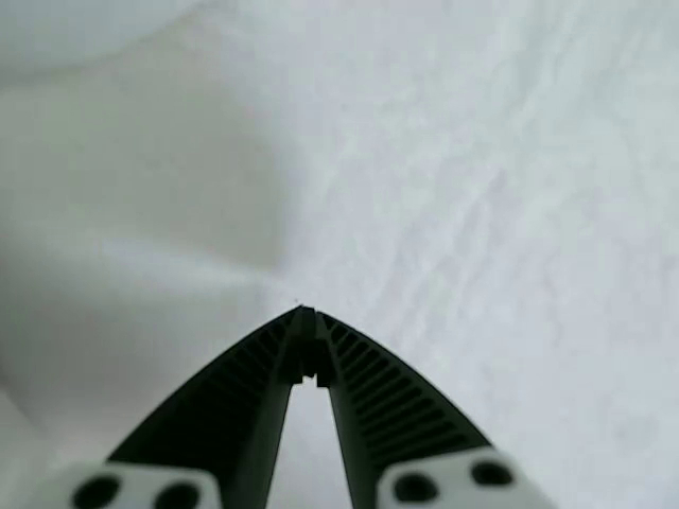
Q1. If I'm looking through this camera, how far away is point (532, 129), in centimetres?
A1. about 11.5 centimetres

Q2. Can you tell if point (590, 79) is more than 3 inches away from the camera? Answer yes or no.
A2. yes

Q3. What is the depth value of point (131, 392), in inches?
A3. about 6.0 inches

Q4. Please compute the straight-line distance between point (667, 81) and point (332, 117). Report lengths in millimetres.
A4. about 78 millimetres

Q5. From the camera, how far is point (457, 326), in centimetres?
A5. about 14.2 centimetres

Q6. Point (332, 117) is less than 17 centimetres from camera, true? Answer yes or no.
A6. yes

